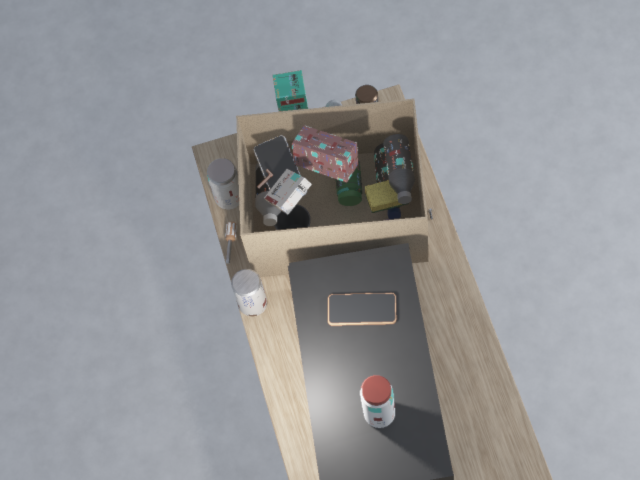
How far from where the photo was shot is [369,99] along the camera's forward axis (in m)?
2.99

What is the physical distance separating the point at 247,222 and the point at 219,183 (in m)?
0.12

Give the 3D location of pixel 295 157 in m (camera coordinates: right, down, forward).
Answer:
(-0.054, -0.183, 2.880)

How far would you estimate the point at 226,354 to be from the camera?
12.795ft

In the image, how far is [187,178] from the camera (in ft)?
13.70

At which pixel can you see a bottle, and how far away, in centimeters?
(399, 166), 284.7 centimeters

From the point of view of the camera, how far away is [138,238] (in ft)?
13.44

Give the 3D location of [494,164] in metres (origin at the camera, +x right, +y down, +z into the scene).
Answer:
(0.553, -0.239, 4.104)

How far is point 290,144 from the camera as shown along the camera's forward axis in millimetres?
3019

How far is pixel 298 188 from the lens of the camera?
2812mm

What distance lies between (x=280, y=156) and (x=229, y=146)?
24.6 centimetres

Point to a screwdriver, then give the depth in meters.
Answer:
(230, 238), 2.990 meters

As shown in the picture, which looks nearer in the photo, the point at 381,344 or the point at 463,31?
the point at 381,344

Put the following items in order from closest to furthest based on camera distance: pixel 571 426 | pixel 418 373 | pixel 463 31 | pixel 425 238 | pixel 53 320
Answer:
pixel 418 373, pixel 425 238, pixel 571 426, pixel 53 320, pixel 463 31

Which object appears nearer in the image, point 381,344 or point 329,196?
point 381,344

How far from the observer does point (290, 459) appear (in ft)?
9.09

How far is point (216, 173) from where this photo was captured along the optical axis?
2.94 metres

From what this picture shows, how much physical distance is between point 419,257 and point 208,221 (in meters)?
1.32

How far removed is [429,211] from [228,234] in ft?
1.53
